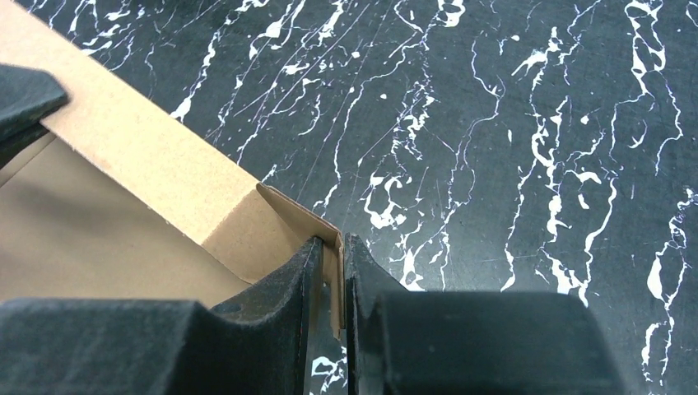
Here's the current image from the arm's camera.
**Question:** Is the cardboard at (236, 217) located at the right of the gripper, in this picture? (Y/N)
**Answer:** N.

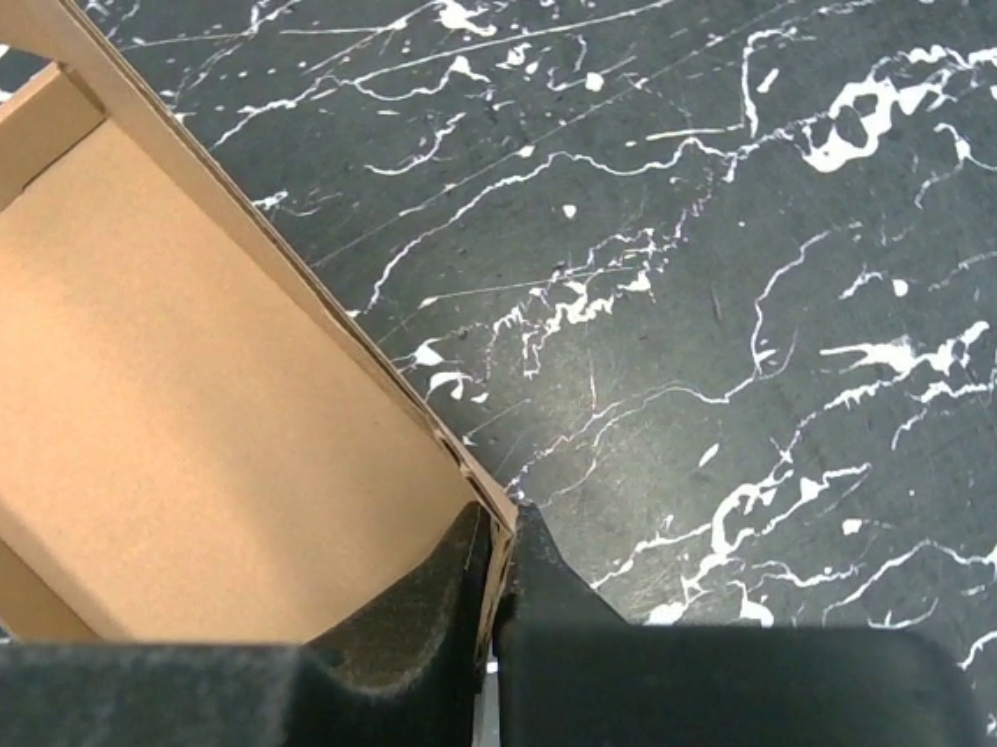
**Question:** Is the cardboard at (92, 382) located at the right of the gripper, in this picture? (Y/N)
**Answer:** N.

